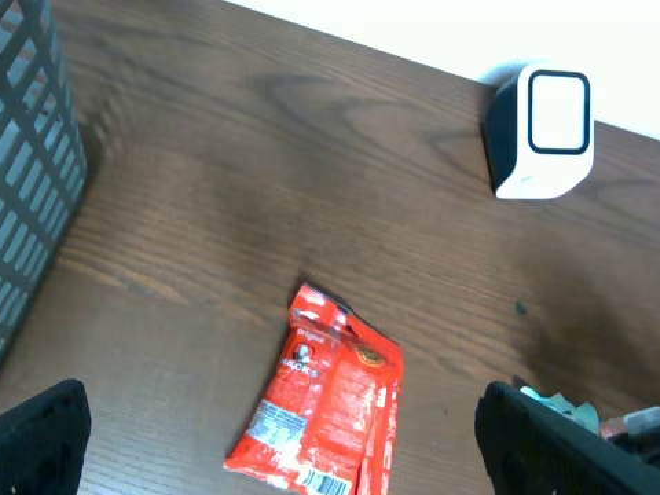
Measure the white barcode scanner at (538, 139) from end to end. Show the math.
True size ≈ 13.9 cm
Edge pixels: (538, 65), (538, 198)
Apparent size = 198 − 65 = 133 px
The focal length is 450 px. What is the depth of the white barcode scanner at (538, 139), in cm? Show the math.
Distance = focal length × true size ÷ apparent size = 450 × 13.9 ÷ 133 = 47.0 cm
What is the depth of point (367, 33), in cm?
52.1
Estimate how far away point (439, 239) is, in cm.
47.3
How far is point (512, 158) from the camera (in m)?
0.456
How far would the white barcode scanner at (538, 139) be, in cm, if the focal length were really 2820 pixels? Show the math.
Distance = focal length × true size ÷ apparent size = 2820 × 13.9 ÷ 133 = 294.7 cm
